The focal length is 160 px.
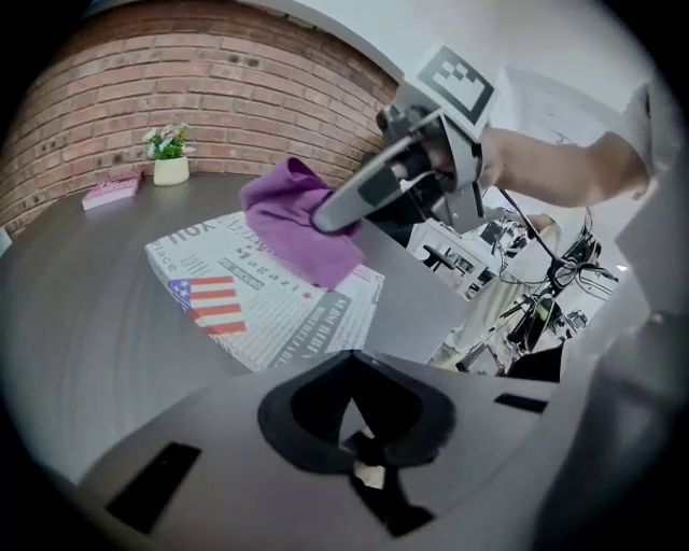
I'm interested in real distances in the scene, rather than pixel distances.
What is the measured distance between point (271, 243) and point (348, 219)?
0.227 ft

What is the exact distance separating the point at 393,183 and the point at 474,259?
52.04 inches

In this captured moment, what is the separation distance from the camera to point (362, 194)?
113 mm

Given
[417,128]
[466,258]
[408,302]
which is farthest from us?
[466,258]

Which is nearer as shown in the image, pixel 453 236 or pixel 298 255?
pixel 298 255

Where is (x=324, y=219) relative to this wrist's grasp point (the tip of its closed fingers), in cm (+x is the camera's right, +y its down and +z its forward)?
(-2.6, -9.6, 1.8)

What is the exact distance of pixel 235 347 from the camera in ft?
0.30

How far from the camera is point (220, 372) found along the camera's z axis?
0.10 meters

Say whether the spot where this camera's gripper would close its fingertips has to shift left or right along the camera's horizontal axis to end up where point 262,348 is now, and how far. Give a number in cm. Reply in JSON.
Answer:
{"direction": "left", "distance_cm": 6.7}

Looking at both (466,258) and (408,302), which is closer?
(408,302)

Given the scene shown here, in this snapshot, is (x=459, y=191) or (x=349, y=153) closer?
(x=459, y=191)

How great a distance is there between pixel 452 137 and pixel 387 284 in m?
0.21

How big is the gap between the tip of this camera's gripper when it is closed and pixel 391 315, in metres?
0.11

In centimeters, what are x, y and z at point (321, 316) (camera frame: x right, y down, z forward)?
(-2.2, 3.9, 13.6)

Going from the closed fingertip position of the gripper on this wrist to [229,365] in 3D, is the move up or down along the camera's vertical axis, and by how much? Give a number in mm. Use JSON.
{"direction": "down", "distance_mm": 23}

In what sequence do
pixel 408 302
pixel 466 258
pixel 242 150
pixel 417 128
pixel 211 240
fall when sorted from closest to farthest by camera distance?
pixel 417 128 → pixel 211 240 → pixel 408 302 → pixel 242 150 → pixel 466 258

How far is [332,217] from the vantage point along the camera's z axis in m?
0.13

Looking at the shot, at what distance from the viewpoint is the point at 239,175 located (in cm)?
51.7

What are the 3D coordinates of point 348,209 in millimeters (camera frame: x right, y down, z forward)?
(1, -49, 121)

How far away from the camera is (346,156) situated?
73.5 cm

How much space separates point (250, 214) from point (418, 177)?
13.9 cm

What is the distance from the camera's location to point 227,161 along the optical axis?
467 millimetres

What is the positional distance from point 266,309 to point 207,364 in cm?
6.9

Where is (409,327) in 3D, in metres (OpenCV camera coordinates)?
(0.081, 0.073, 0.198)

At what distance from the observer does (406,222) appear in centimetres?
17.4

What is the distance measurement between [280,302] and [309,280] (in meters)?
0.04

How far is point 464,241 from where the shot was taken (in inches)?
44.55
